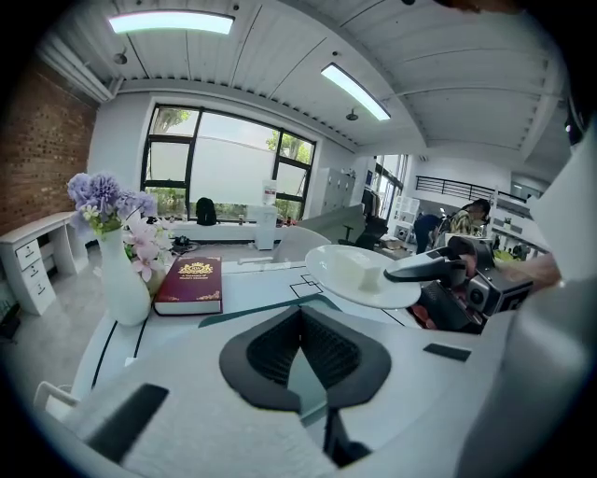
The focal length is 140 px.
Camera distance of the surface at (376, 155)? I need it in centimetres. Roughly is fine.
307 centimetres

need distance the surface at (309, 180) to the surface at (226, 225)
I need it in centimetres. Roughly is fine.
224 centimetres

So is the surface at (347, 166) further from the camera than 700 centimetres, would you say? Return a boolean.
false

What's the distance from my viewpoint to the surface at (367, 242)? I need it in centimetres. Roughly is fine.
245 centimetres

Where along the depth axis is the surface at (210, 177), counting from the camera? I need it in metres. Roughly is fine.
2.34 metres

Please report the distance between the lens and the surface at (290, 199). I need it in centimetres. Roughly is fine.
340 centimetres

